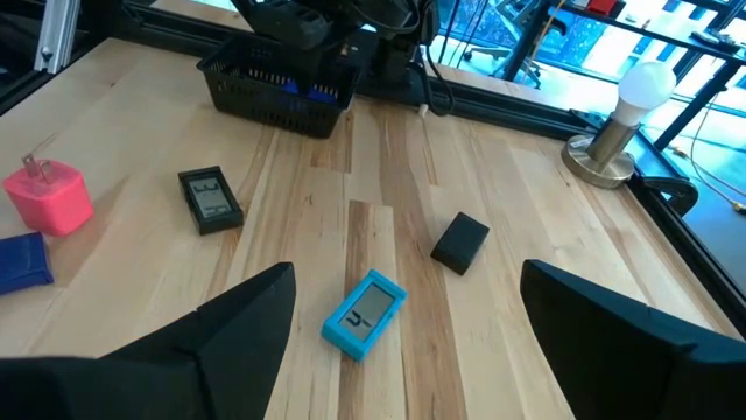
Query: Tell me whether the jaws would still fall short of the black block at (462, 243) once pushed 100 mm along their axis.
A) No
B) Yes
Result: B
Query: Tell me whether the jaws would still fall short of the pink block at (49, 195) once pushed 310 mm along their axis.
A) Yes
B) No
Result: B
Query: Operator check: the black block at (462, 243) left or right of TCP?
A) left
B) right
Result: B
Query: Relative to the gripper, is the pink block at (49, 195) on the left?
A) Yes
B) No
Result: A
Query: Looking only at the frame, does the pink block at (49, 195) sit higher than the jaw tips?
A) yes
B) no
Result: A
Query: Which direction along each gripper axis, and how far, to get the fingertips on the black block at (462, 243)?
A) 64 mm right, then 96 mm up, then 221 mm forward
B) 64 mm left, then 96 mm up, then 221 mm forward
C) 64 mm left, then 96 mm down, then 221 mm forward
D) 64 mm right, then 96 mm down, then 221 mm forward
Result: D
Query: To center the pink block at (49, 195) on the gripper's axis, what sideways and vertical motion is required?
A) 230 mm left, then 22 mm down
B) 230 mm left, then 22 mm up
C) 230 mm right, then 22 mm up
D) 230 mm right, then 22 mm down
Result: A
